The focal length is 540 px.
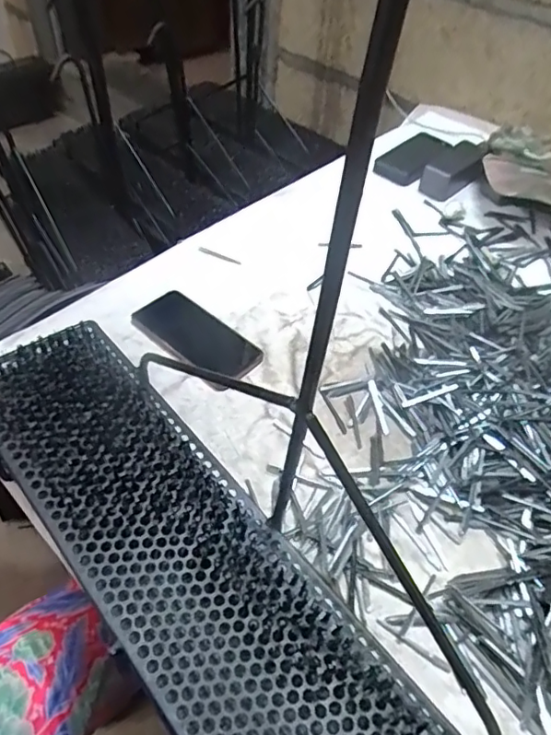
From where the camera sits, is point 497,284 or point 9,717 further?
point 497,284

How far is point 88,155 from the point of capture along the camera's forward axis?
1240 mm

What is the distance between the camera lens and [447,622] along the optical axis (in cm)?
46.6

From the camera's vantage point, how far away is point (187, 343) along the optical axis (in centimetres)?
68.0

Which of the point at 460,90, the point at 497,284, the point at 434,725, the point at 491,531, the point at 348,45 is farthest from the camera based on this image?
the point at 348,45

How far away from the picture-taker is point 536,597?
479 millimetres

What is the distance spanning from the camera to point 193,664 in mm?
376

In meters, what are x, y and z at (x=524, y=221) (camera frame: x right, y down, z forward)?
(0.420, -0.246, 0.917)

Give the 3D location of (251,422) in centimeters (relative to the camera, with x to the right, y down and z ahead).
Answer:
(-2.7, 6.0, 59.3)

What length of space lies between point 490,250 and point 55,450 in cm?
68.7

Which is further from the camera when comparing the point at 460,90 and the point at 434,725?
the point at 460,90

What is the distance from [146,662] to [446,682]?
9.62 inches

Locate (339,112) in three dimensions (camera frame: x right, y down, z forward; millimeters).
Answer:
(162, -643, 1373)

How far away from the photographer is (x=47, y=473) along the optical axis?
45.5 cm

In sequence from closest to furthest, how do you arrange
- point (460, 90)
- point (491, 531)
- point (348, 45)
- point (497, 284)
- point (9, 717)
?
point (9, 717)
point (491, 531)
point (497, 284)
point (460, 90)
point (348, 45)

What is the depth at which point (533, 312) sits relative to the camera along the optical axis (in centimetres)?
72.9

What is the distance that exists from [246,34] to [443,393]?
1.094 m

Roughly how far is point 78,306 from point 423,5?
3.179 feet

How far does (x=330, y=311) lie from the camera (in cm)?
28.0

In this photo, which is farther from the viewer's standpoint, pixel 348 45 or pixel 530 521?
pixel 348 45

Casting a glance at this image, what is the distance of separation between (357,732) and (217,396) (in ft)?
1.147

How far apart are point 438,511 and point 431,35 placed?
0.998 m

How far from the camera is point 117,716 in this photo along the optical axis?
0.920 metres
